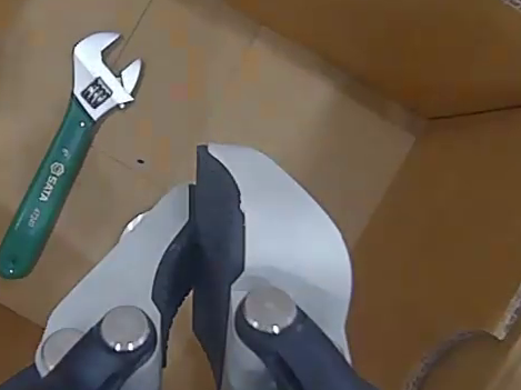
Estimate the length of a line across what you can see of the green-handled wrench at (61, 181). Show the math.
Physical span: about 15.0 cm
Edge pixels: (27, 273), (118, 33)
Span in pixels = sqrt((118 - 27)^2 + (273 - 33)^2) = 257 px
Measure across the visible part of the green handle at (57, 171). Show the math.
Physical span: about 10.7 cm
Edge pixels: (6, 278), (85, 113)
Span in pixels = sqrt((85 - 6)^2 + (278 - 113)^2) = 183 px
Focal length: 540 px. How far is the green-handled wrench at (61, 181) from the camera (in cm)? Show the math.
Distance from the camera = focal length * physical span / span in pixels = 540 * 15.0 / 257 = 31.5 cm
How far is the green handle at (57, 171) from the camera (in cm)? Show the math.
Distance from the camera = focal length * physical span / span in pixels = 540 * 10.7 / 183 = 31.6 cm
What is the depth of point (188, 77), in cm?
31.5
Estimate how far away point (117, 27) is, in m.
0.314
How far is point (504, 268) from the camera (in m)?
0.179
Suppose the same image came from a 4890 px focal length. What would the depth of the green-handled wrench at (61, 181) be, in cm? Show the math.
Distance from the camera = focal length * physical span / span in pixels = 4890 * 15.0 / 257 = 285.4 cm
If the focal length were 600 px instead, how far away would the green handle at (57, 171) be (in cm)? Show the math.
Distance from the camera = focal length * physical span / span in pixels = 600 * 10.7 / 183 = 35.1 cm
